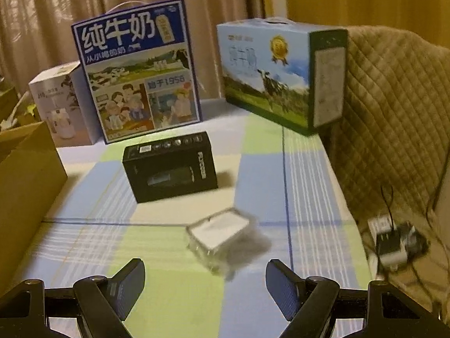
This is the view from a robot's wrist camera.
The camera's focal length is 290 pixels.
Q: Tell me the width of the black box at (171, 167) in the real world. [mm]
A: About 89mm
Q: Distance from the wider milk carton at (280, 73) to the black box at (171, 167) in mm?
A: About 288mm
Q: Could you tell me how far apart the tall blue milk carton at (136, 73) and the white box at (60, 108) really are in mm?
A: About 200mm
